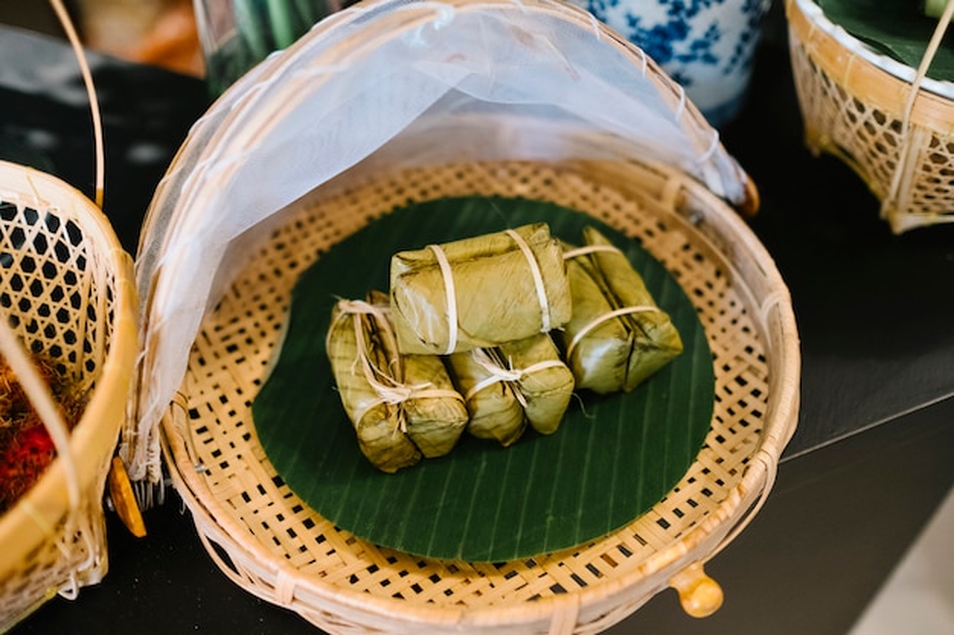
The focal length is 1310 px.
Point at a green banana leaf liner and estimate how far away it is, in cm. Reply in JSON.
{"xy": [480, 471], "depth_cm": 68.3}
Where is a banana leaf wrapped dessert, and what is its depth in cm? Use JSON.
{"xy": [390, 389], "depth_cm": 66.3}
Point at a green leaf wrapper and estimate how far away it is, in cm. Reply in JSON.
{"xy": [479, 291], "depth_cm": 65.6}
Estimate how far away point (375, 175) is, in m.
0.829
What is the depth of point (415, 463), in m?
0.685
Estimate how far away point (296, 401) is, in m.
0.710
